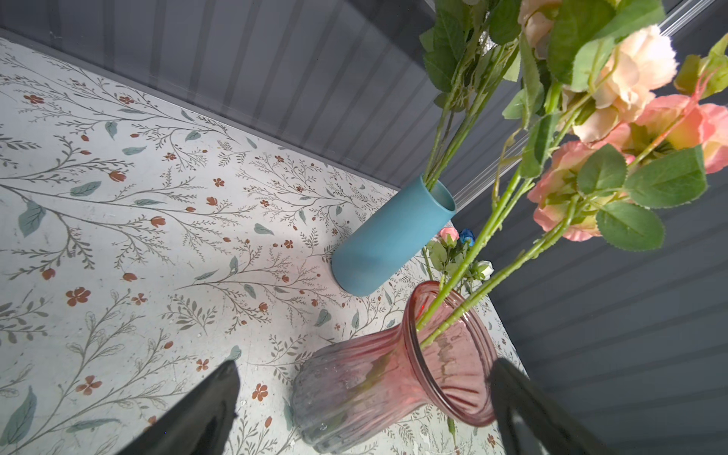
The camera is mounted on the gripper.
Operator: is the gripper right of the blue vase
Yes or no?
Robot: No.
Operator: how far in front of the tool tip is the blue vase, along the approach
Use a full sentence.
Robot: Along where the gripper points, the separation between its tips and the blue vase is 25.5 cm.
